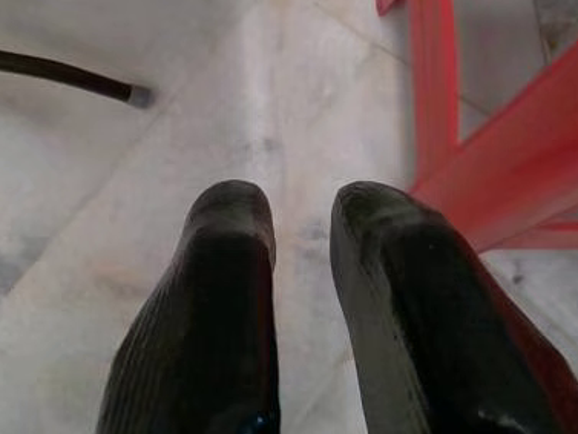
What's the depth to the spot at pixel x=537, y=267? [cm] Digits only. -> 70.7
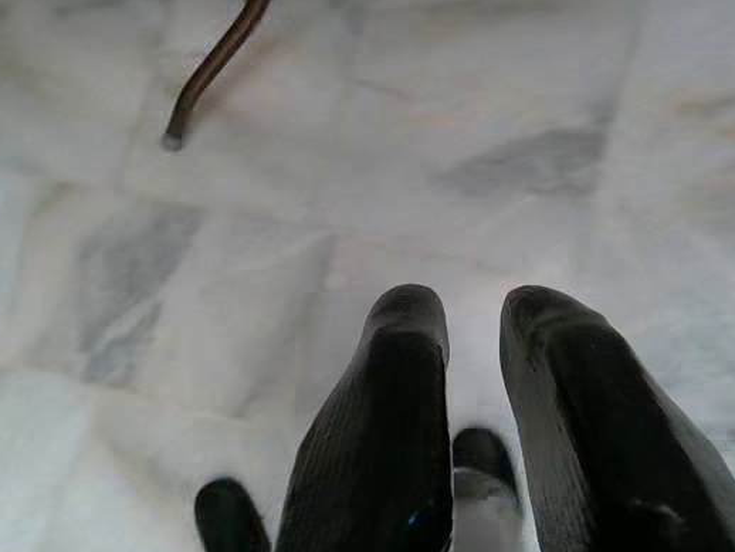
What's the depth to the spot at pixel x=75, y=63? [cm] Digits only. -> 86.7
